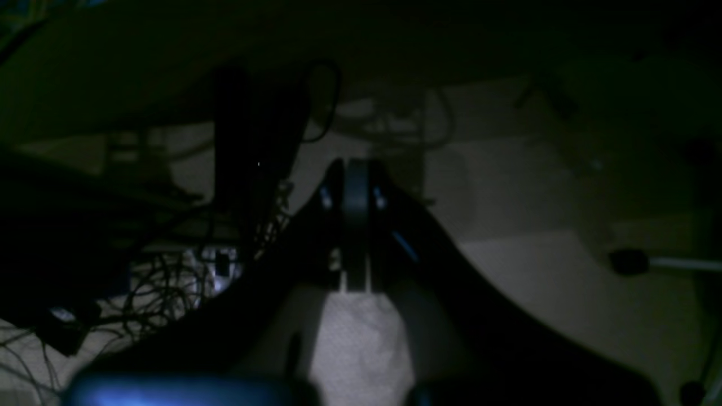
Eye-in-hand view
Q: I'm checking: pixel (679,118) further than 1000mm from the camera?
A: No.
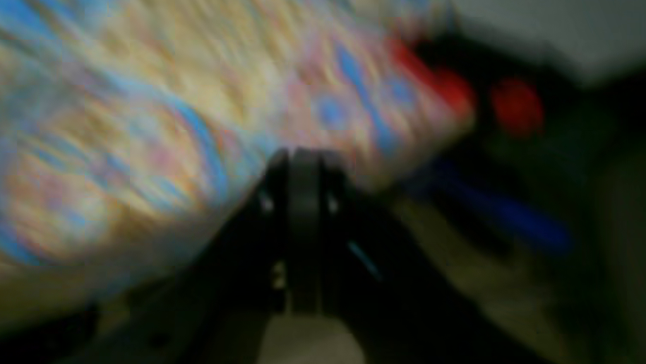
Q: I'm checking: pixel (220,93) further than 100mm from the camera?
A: Yes.
